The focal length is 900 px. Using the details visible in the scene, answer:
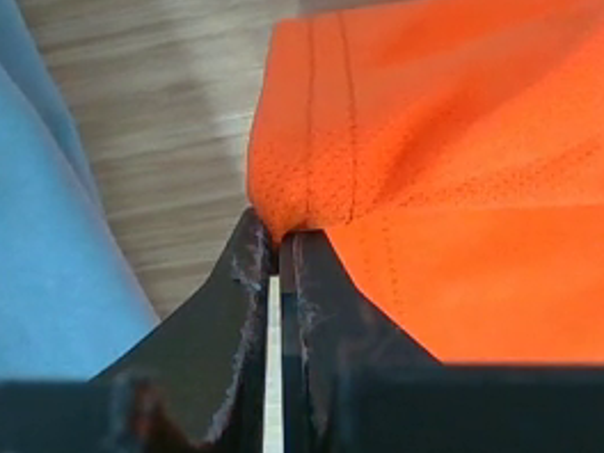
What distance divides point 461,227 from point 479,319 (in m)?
0.027

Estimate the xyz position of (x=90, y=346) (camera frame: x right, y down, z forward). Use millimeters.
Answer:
(-46, 26, 199)

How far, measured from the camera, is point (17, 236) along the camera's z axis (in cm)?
19.2

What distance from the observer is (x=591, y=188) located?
20.8 cm

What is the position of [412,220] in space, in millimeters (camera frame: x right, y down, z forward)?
(27, -2, 219)

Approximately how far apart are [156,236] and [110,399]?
0.222m

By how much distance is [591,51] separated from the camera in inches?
7.44

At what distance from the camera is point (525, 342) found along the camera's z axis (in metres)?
0.239

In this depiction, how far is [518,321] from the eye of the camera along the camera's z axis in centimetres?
23.5

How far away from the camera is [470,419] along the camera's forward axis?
0.112 ft

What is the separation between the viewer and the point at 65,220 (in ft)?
0.627

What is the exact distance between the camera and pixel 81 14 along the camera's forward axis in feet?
0.775

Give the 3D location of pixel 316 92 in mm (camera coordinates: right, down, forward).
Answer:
(3, -24, 161)

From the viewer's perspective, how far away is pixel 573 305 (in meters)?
0.234

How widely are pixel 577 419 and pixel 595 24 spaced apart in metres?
0.168

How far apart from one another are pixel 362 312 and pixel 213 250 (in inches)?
6.08
